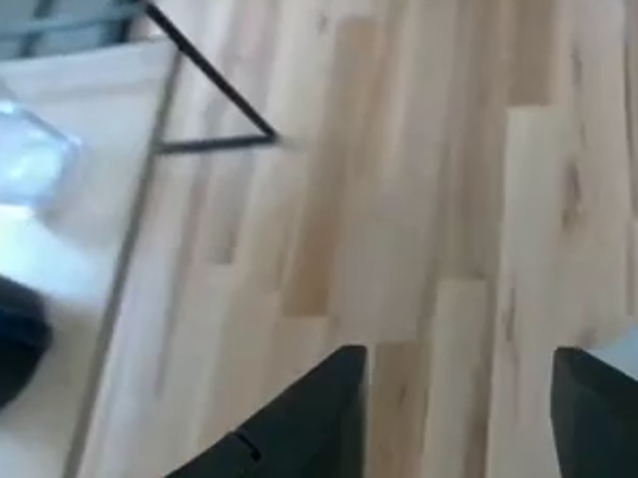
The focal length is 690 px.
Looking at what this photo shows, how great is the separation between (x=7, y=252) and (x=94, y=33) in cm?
40.1

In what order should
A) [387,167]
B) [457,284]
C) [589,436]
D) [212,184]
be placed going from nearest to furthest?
[589,436]
[457,284]
[387,167]
[212,184]

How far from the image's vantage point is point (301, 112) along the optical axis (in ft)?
2.058

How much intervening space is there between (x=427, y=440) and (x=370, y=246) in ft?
0.518

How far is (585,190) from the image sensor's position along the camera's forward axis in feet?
1.591

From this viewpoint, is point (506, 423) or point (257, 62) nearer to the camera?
point (506, 423)

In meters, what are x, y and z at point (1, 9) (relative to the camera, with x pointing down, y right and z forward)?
(-0.783, -1.075, 2.536)

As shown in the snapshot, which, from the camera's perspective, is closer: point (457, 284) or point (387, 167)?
point (457, 284)

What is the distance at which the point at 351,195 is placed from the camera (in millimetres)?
568

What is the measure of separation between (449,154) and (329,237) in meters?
0.116

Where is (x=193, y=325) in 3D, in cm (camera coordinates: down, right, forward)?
(7.1, -10.1, 58.0)

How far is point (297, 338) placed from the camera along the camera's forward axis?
53.5 cm

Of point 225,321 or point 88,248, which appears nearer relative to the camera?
point 88,248

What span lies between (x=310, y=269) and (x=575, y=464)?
0.467m

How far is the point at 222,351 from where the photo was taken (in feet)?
1.831

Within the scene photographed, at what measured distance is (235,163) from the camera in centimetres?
63.4

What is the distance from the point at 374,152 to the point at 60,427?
0.314m

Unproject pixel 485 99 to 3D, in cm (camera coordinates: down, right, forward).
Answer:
(-11.3, 13.6, 55.3)

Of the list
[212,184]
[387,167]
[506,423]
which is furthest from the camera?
[212,184]

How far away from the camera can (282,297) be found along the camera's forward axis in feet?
1.821

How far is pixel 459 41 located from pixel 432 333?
10.25 inches

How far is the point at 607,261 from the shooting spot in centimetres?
45.7

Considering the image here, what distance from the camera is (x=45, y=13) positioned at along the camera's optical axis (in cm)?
243.2
